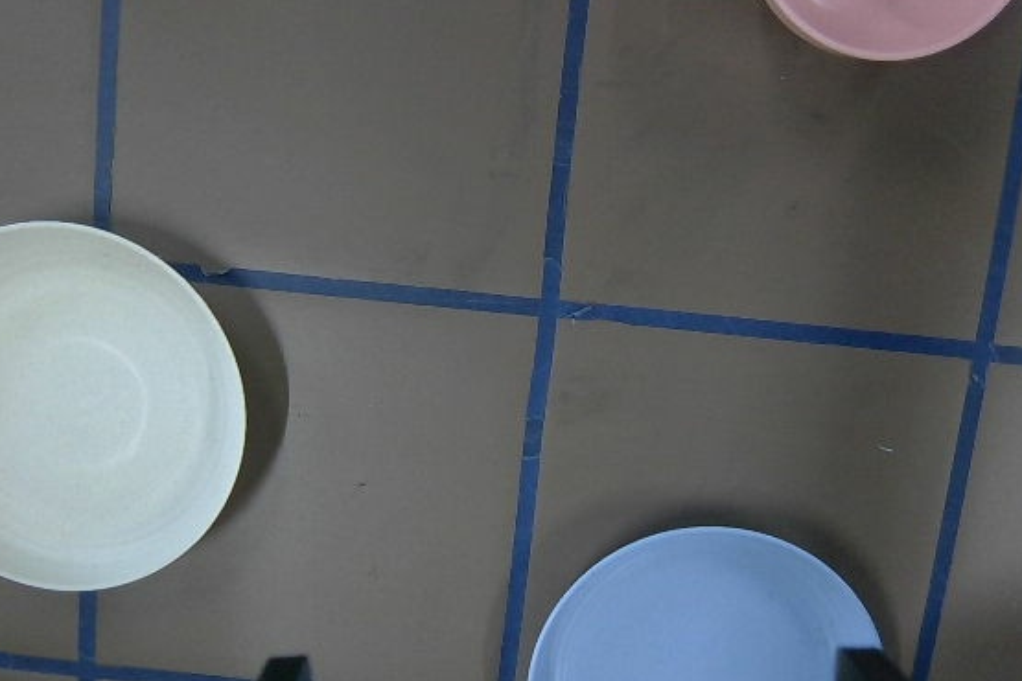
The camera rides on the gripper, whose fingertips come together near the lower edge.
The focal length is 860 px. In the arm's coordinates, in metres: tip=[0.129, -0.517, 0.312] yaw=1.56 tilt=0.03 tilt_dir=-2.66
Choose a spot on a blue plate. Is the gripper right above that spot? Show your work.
Blue plate: at (682, 670)
Spot straight below the gripper: (536, 418)
Offset right in the picture ≈ 0.081 m
Offset up in the picture ≈ -0.149 m
Picture right, in the arm's axes = (cos(yaw), sin(yaw)) = (cos(1.56), sin(1.56)) = (0.011, 1.000)
Picture up, in the arm's axes = (-sin(yaw), cos(yaw)) = (-1.000, 0.011)
Move = offset right × picture right + offset up × picture up = 0.081 × (0.011, 1.000) + (-0.149) × (-1.000, 0.011) = (0.150, 0.079) m
New position = tip + move = (0.129, -0.517) + (0.150, 0.079) = (0.279, -0.438) m
Length of the move = √(0.150² + 0.079²) = 0.170 m
Lined up (within 0.02 m)? 0.170 ≥ 0.02, so no
